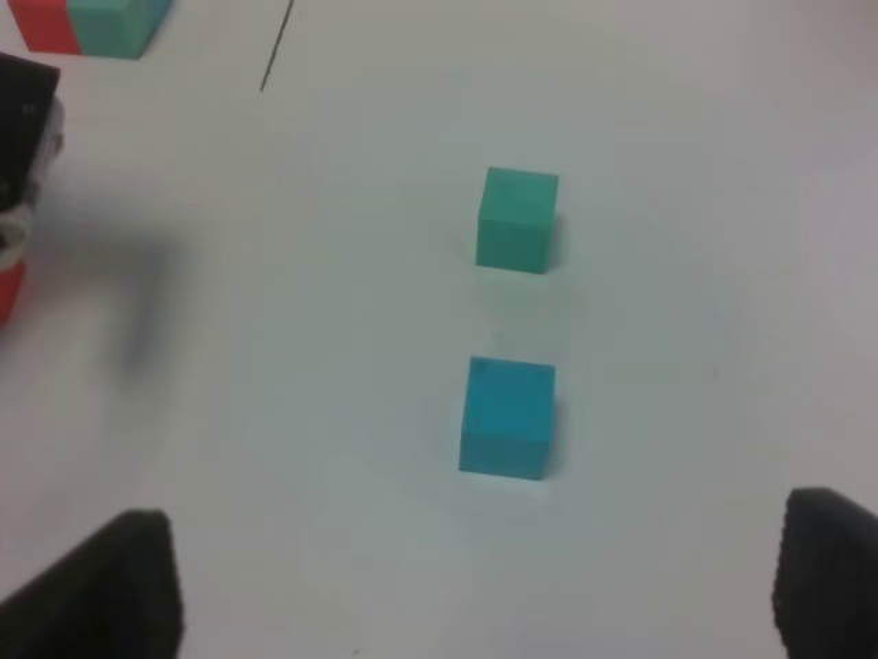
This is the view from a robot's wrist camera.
Seen from the wrist camera, if the teal-green cube at <516, 216> were carried over to a box held by the gripper, which way would the teal-green cube at <516, 216> move, left or right?
left

When a scanner sweeps this picture from top to bottom, does it reach the blue cube at <508, 438> later than the teal-green cube at <516, 216>?
yes

If the teal-green cube at <516, 216> were pushed farther away from the gripper in the camera view, which side of the gripper would it end up on, right or left?
right

